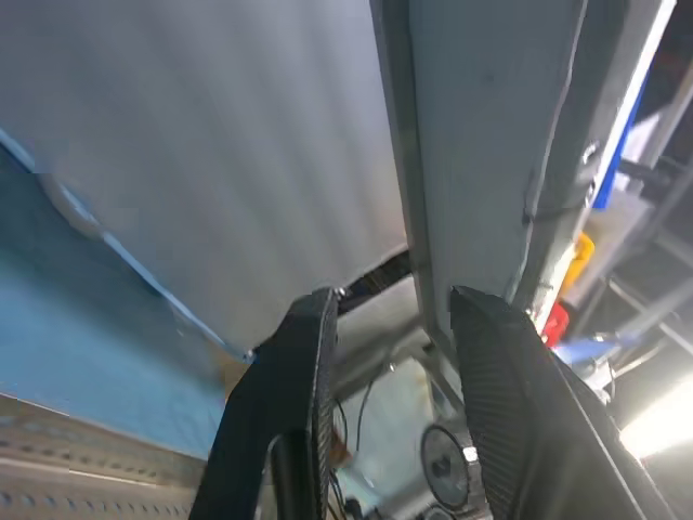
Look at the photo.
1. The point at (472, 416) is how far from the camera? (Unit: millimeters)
88mm
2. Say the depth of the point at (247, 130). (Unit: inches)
21.6in
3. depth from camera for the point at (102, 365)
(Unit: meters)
0.367m
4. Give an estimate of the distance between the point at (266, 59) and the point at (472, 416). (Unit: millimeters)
512mm
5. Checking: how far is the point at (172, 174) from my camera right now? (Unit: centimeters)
53.3cm
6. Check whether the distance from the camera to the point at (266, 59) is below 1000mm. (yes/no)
Yes
